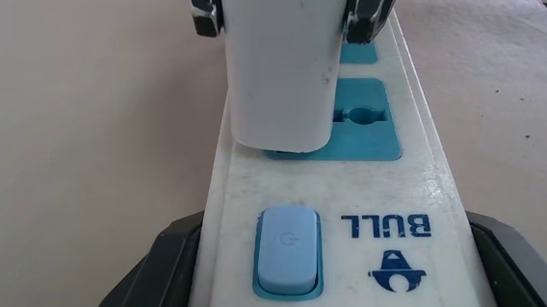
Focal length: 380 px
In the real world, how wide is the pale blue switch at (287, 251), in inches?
0.5 inches

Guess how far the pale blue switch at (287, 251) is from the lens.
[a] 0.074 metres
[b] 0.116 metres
a

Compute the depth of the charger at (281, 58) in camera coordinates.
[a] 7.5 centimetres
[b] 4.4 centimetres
a

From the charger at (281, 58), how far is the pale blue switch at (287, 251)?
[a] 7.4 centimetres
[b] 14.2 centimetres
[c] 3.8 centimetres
c

